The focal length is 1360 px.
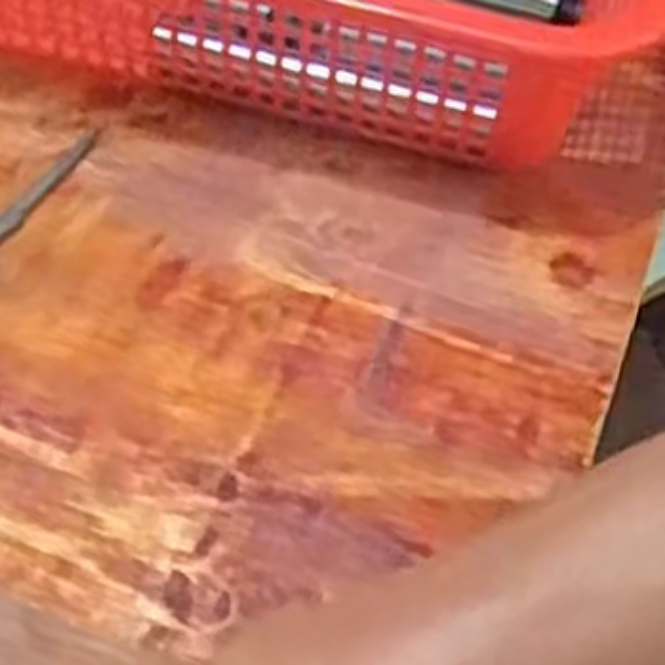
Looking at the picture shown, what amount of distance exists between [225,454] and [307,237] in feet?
0.341

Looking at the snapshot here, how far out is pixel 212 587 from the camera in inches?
16.08

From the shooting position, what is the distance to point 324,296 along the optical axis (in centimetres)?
48.5

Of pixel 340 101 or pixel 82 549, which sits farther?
pixel 340 101

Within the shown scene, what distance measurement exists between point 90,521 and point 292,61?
0.651 feet

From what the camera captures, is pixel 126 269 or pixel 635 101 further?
pixel 635 101

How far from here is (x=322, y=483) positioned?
436mm

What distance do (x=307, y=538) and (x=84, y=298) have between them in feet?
0.400

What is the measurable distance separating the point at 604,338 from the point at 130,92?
210mm

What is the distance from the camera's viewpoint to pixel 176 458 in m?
0.434

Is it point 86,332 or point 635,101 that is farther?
point 635,101

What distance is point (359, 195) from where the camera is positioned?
1.702 feet

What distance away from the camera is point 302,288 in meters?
0.485

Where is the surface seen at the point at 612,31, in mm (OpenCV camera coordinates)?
(92, -99, 445)

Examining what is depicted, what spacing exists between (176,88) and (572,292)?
0.174m

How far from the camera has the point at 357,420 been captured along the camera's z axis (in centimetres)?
45.3

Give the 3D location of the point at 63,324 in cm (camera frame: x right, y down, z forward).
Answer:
(-9.3, -0.3, 46.7)

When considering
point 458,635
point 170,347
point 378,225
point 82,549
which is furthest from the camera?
point 378,225

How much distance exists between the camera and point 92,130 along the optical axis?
1.721ft

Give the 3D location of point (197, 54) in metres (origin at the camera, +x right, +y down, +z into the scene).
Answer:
(-0.052, -0.107, 0.516)

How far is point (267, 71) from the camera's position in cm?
51.7

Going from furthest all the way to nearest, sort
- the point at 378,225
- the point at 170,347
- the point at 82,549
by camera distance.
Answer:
1. the point at 378,225
2. the point at 170,347
3. the point at 82,549

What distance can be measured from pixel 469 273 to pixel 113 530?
16.7 centimetres
